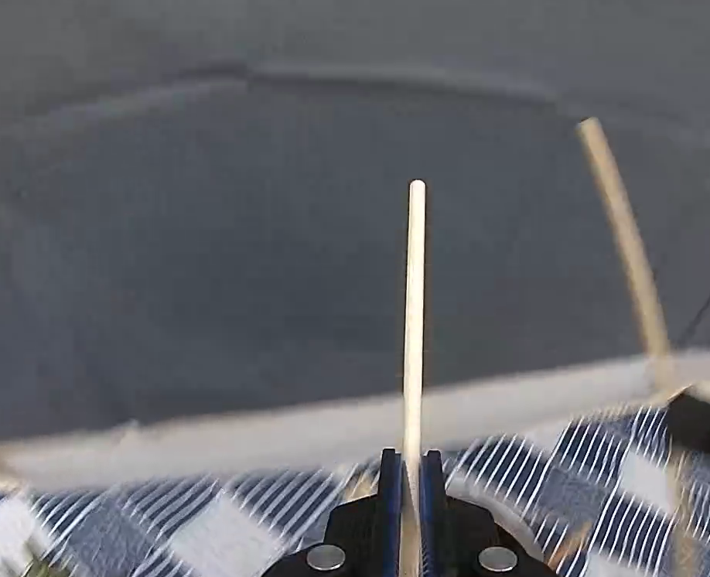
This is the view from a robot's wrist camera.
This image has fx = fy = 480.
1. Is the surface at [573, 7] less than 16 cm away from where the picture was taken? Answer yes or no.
No.
